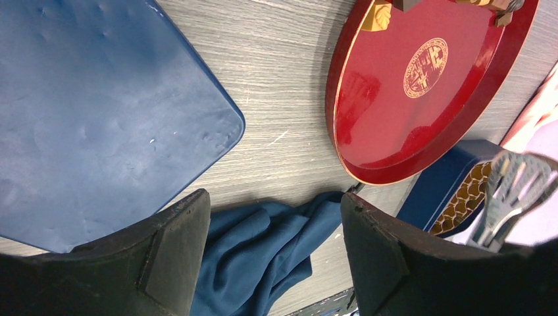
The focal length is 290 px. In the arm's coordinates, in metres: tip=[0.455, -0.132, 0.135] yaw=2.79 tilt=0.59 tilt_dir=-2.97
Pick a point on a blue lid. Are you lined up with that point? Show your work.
Blue lid: at (122, 120)
Going straight down, the gripper lands at: (209, 119)
Error right in the image ≈ -0.060 m
Error up in the image ≈ 0.012 m
Image right, in the arm's axes = (cos(yaw), sin(yaw)) = (cos(2.79), sin(2.79)) = (-0.939, 0.344)
Image up, in the arm's axes = (-sin(yaw), cos(yaw)) = (-0.344, -0.939)
Move = error right × image right + error up × image up = -0.060 × (-0.939, 0.344) + 0.012 × (-0.344, -0.939) = (0.052, -0.032) m
Goal = tip + move = (0.455, -0.132) + (0.052, -0.032) = (0.507, -0.164) m
Length of the move = √(0.052² + (-0.032)²) = 0.061 m
Lined up (within 0.02 m)? 0.061 ≥ 0.02, so no
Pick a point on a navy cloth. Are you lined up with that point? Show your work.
Navy cloth: at (266, 235)
Going straight down, the gripper lands at: (209, 119)
Error right in the image ≈ 0.039 m
Error up in the image ≈ -0.143 m
Image right, in the arm's axes = (cos(yaw), sin(yaw)) = (cos(2.79), sin(2.79)) = (-0.939, 0.344)
Image up, in the arm's axes = (-sin(yaw), cos(yaw)) = (-0.344, -0.939)
Move = error right × image right + error up × image up = 0.039 × (-0.939, 0.344) + (-0.143) × (-0.344, -0.939) = (0.013, 0.148) m
Goal = tip + move = (0.455, -0.132) + (0.013, 0.148) = (0.468, 0.016) m
Length of the move = √(0.013² + 0.148²) = 0.149 m
Lined up (within 0.02 m)? 0.149 ≥ 0.02, so no
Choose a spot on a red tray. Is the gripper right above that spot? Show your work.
Red tray: at (400, 118)
Going straight down, the gripper lands at: (209, 119)
Error right in the image ≈ 0.244 m
Error up in the image ≈ -0.059 m
Image right, in the arm's axes = (cos(yaw), sin(yaw)) = (cos(2.79), sin(2.79)) = (-0.939, 0.344)
Image up, in the arm's axes = (-sin(yaw), cos(yaw)) = (-0.344, -0.939)
Move = error right × image right + error up × image up = 0.244 × (-0.939, 0.344) + (-0.059) × (-0.344, -0.939) = (-0.209, 0.139) m
Goal = tip + move = (0.455, -0.132) + (-0.209, 0.139) = (0.246, 0.007) m
Length of the move = √((-0.209)² + 0.139²) = 0.251 m
Lined up (within 0.02 m)? 0.251 ≥ 0.02, so no
